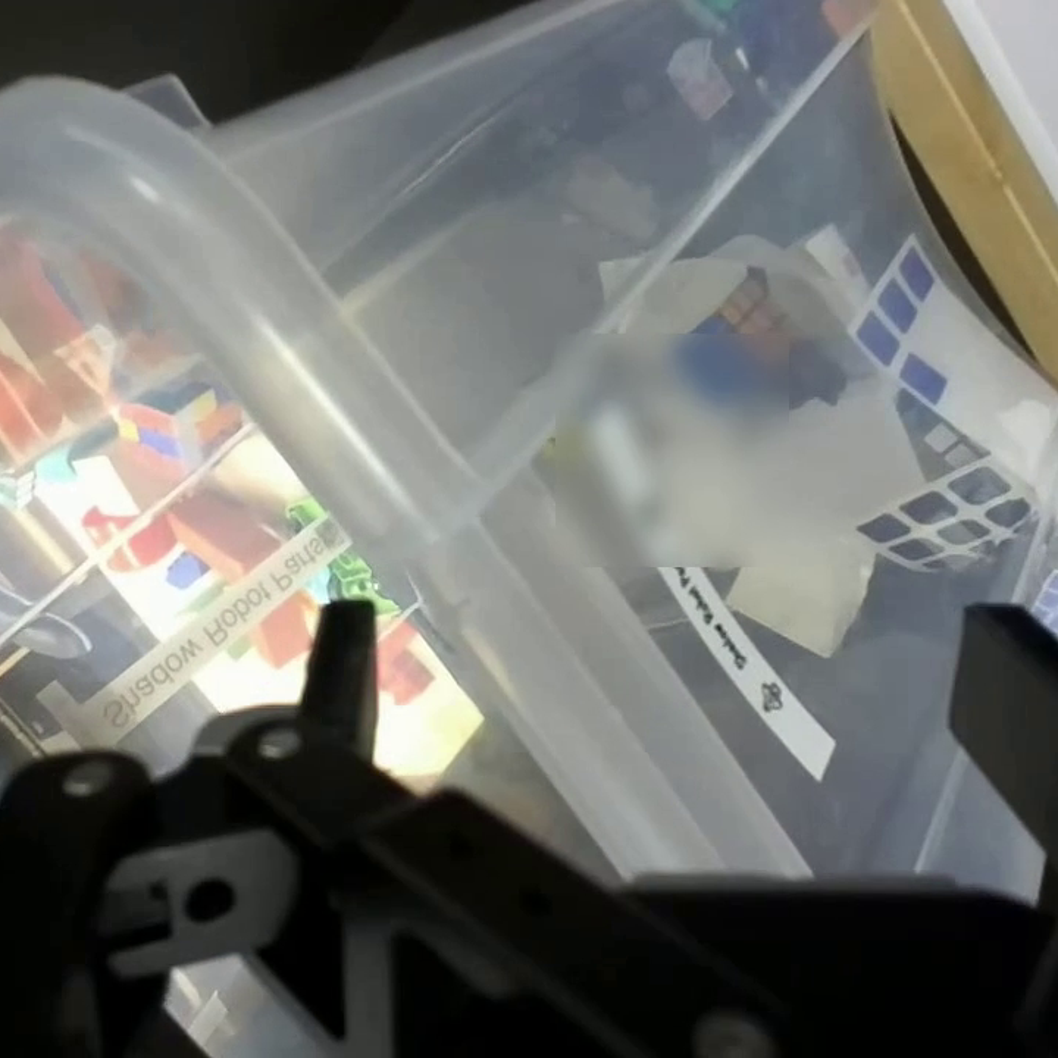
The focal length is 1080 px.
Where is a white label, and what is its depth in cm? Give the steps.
Position in the image: (763, 682)
Edges: (672, 569), (827, 767)
Size in pixels = √((827 − 672)² + (767 − 569)²) = 251 px
Physical size ≈ 5.6 cm
Distance = focal length × physical size / size in pixels = 1080 × 5.6 / 251 = 24.1 cm
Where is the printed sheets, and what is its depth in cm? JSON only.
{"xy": [895, 331], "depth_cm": 34.0}
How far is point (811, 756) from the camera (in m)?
0.231
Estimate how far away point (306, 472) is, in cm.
14.4
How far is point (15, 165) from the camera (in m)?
0.138
